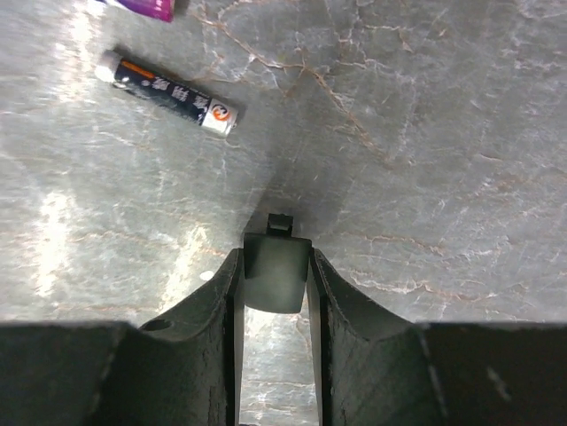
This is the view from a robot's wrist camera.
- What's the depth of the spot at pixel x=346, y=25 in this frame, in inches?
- It's 4.1 inches away.
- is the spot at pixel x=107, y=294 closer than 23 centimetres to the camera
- Yes
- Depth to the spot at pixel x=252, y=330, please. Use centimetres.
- 19.6 centimetres, roughly.
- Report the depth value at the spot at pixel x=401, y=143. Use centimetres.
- 13.1 centimetres or so.
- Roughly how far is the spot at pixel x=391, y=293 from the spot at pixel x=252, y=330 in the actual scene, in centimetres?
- Somewhere around 8.0 centimetres.
